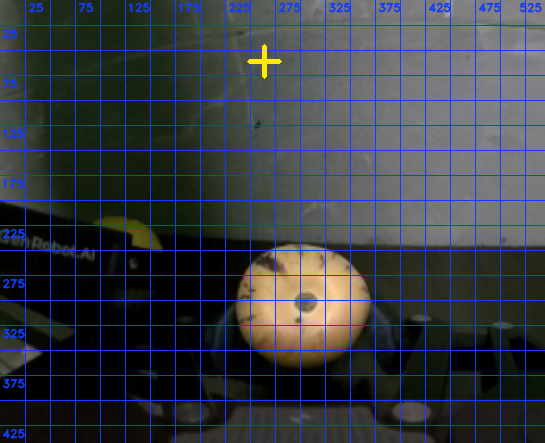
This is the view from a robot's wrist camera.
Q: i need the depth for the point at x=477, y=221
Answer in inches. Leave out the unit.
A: 7.8
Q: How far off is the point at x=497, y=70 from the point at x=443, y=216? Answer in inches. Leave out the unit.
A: 3.7
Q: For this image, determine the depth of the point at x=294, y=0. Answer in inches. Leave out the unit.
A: 5.7
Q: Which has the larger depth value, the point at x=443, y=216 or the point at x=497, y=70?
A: point at x=443, y=216
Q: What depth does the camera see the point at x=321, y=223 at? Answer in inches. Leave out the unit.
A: 9.0
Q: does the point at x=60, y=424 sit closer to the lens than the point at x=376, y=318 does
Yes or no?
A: yes
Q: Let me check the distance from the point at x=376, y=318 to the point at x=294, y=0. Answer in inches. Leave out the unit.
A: 5.4
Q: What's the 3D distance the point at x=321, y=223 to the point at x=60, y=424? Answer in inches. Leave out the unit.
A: 7.7
